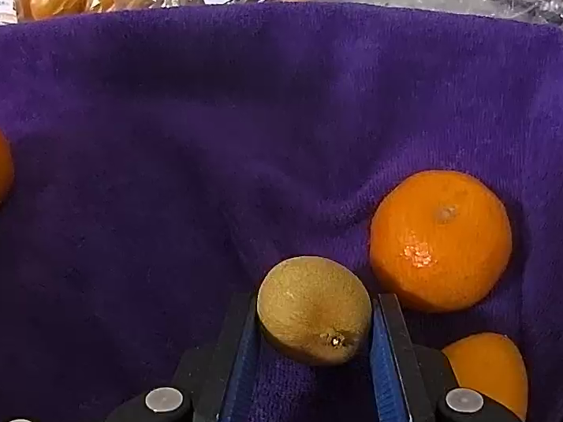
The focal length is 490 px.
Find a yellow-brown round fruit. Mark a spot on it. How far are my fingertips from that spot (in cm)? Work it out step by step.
Where the fingertips would meet: at (318, 319), depth: about 12.9 cm
Yellow-brown round fruit: at (311, 304), depth: about 10.6 cm
Ahead = object depth - fingertip depth = 10.6 - 12.9 = -2.3 cm
Right of the fingertips: about -0.2 cm
Down from the fingertips: about -1.0 cm
Distance = sqrt(ahead^2 + right^2 + down^2) = sqrt((-2.3)^2 + (-0.2)^2 + (-1.0)^2) = 2.5 cm
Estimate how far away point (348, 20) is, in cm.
16.9
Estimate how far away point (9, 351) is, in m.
0.134
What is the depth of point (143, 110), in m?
0.190
